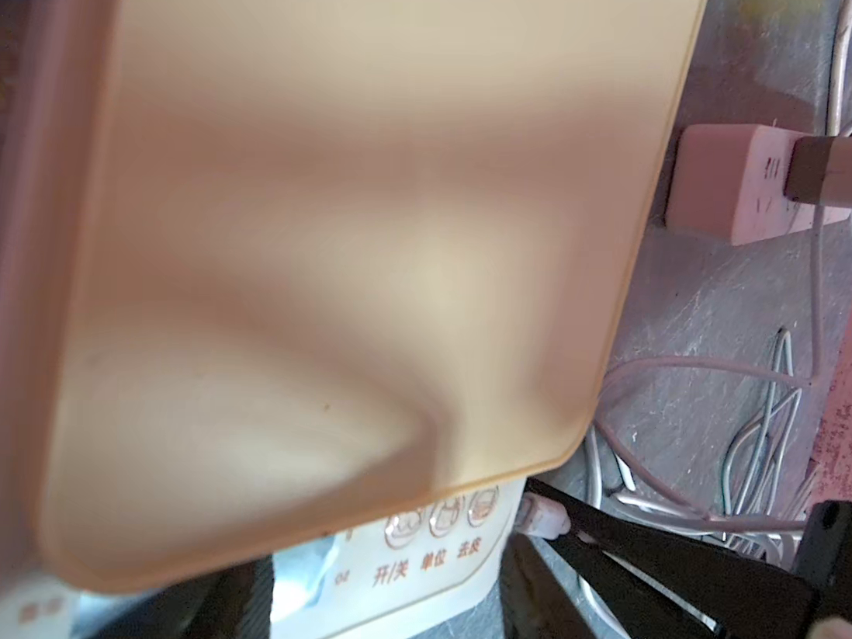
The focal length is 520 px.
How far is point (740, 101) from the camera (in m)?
0.253
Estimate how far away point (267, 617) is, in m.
0.092
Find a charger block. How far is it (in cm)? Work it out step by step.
Pixel: (729, 203)
Endpoints: (739, 124), (739, 244)
Size in pixels = 244 - 124 = 120 px
True size: about 4.4 cm
Distance = focal length * true size / size in pixels = 520 * 4.4 / 120 = 19.1 cm
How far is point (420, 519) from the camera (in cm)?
12.4
